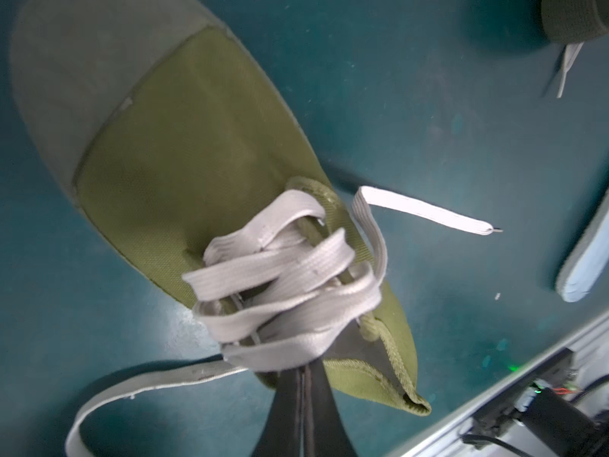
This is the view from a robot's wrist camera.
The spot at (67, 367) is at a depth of 14.6 cm.
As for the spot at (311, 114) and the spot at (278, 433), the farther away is the spot at (311, 114).
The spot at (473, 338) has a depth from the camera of 29.4 cm.
